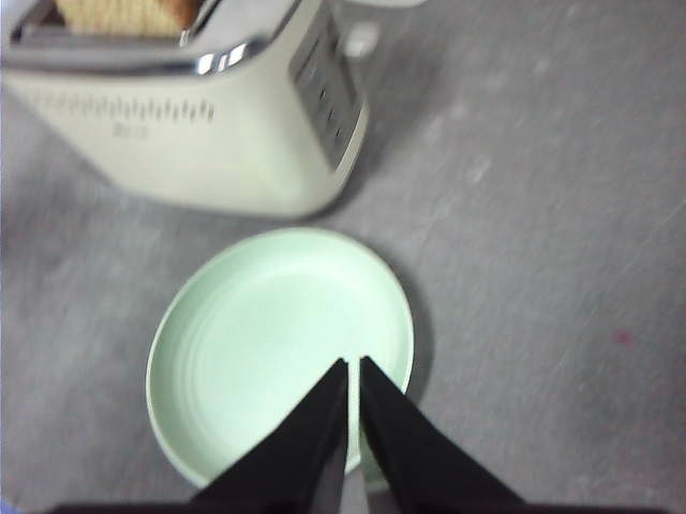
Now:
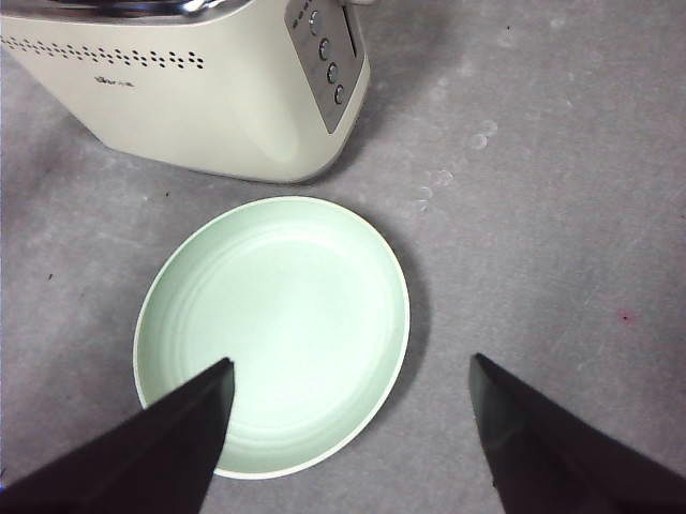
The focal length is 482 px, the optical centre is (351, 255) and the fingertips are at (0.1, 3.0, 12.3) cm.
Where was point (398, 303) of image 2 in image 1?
[402, 329]
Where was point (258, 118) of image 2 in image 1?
[265, 161]
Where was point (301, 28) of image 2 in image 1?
[302, 82]
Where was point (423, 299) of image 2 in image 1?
[427, 324]
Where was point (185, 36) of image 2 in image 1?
[197, 93]
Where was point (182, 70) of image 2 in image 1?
[194, 121]
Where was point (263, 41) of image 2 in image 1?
[268, 94]
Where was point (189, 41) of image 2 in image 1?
[200, 97]
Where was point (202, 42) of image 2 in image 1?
[212, 97]
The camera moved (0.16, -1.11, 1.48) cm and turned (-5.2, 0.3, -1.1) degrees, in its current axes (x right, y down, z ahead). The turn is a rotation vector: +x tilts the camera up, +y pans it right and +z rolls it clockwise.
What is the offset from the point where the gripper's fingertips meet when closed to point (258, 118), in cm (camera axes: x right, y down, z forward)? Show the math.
In image 1: (265, 161)
Lens distortion: small
Without the rotation = (265, 161) rotated by (5.2, -0.3, 1.1) degrees = (263, 113)
Disparity in x = 263 - 258 = 5 px, too small to triangulate
Depth: about 32.2 cm
Right of the camera = (x - centre x) * depth / focal length = (258 - 351) * 32.2 / 482 = -6.2 cm
Down from the camera = (y - centre y) * depth / focal length = (118 - 255) * 32.2 / 482 = -9.2 cm
From the fingertips = (right, down, depth) - fingertips = (-6.2, -9.2, 32.2) - (0.1, 3.0, 12.3) = (-6.3, -12.2, 19.9) cm
If I closed now, would that point be between the fingertips? no
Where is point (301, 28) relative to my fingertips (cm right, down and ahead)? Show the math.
In image 1: (302, 82)
Lens distortion: small
Without the rotation = (302, 82) rotated by (5.2, -0.3, 1.1) degrees = (301, 30)
Disparity in y = 30 - 28 = 2 px, too small to triangulate
Depth: about 29.4 cm
Right of the camera = (x - centre x) * depth / focal length = (301 - 351) * 29.4 / 482 = -3.0 cm
Down from the camera = (y - centre y) * depth / focal length = (28 - 255) * 29.4 / 482 = -13.8 cm
From the fingertips = (right, down, depth) - fingertips = (-3.0, -13.8, 29.4) - (0.1, 3.0, 12.3) = (-3.1, -16.8, 17.1) cm
If I closed now, would that point be between the fingertips? no
